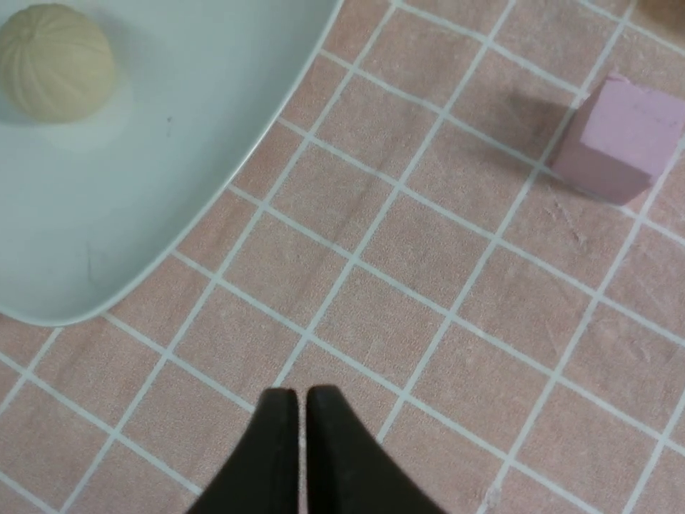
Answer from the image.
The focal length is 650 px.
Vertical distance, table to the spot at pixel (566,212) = 0 mm
